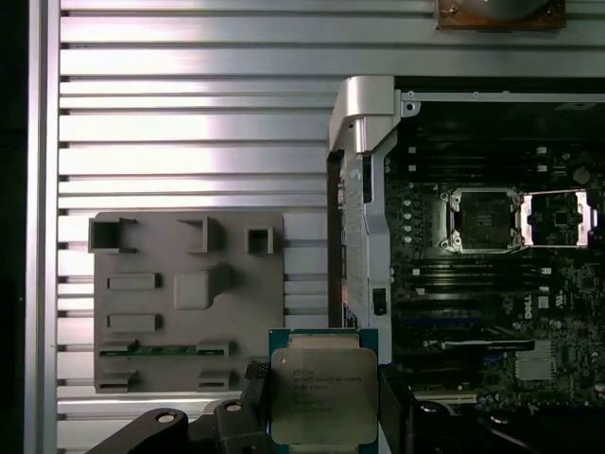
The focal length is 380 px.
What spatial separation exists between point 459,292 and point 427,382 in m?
0.107

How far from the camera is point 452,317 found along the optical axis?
0.424 metres

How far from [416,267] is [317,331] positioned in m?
0.284

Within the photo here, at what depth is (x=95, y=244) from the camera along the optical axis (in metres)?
0.399

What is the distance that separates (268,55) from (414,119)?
241 mm

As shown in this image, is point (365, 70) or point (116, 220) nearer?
point (116, 220)

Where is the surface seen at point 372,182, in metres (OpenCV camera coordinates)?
(0.056, -0.038, 0.292)

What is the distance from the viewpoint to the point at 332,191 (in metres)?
0.427

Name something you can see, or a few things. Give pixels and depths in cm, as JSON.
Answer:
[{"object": "cpu", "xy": [323, 390], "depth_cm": 14.8}]

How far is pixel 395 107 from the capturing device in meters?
0.280

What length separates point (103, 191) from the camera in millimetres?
441

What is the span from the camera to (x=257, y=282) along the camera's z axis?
436mm

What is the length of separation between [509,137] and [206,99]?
352 millimetres

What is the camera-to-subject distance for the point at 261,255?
43.7cm

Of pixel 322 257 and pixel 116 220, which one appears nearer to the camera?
pixel 116 220

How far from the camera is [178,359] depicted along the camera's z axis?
429 millimetres

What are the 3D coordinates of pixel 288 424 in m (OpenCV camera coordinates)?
(-0.005, 0.077, 0.148)
